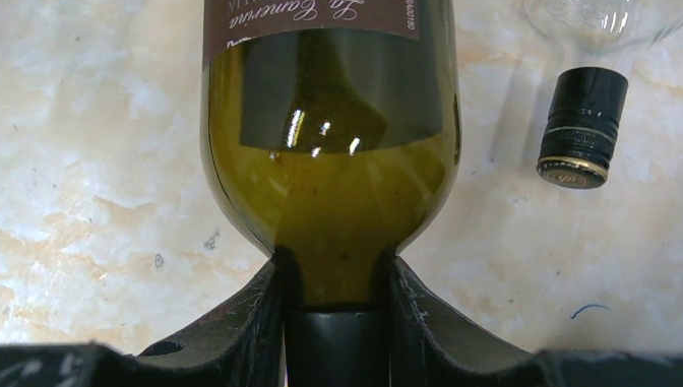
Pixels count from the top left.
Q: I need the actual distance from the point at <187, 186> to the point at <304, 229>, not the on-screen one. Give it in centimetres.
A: 11.9 centimetres.
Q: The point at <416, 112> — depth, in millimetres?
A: 105 millimetres.
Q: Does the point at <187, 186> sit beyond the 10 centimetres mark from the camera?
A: Yes.
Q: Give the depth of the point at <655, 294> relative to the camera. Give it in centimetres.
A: 22.0 centimetres.
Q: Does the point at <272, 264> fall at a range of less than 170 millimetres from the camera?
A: Yes.
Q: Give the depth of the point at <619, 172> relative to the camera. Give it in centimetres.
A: 22.9 centimetres.
